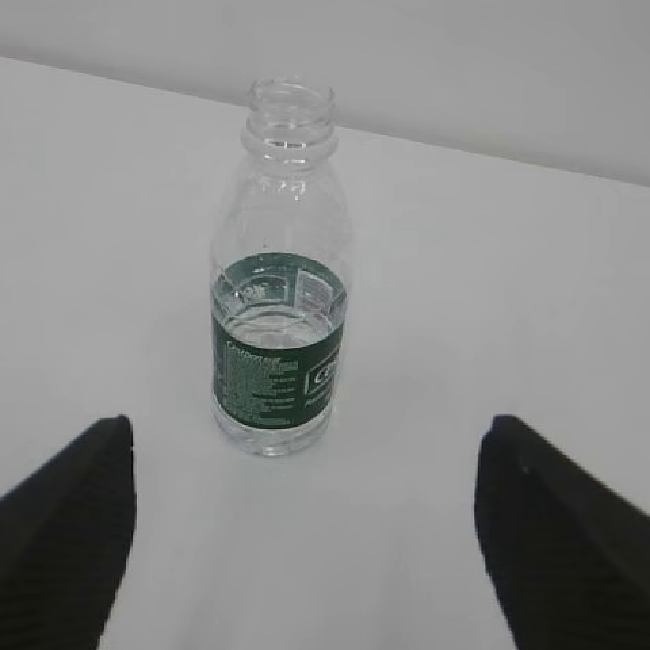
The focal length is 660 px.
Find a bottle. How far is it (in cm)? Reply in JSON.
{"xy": [283, 237], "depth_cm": 24.6}
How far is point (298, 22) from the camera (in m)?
0.53
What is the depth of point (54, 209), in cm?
44.4
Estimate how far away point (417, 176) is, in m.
0.52
